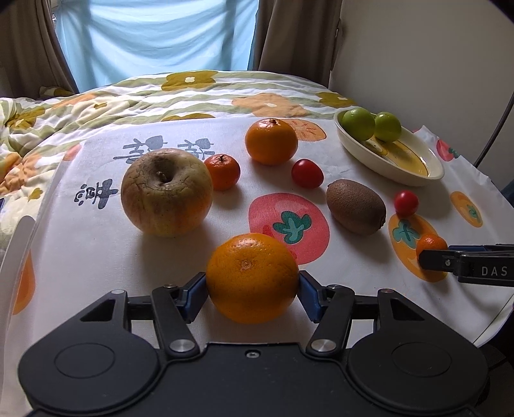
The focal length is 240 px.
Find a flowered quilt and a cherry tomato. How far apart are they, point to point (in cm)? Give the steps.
Flowered quilt: pixel (166, 96), depth ~ 86.9 cm
Cherry tomato: pixel (305, 173), depth ~ 24.2 cm
Difference in the image plane ~ 64.1 cm
Depth difference = 86.9 - 24.2 = 62.7 cm
Total distance = sqrt(difference in the image plane**2 + depth difference**2) = sqrt(64.1**2 + 62.7**2) = 89.7 cm
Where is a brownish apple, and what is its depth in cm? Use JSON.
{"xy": [166, 189], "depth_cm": 15.4}
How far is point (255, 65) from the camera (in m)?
1.328
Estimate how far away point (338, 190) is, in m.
0.217
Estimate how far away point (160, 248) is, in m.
0.186
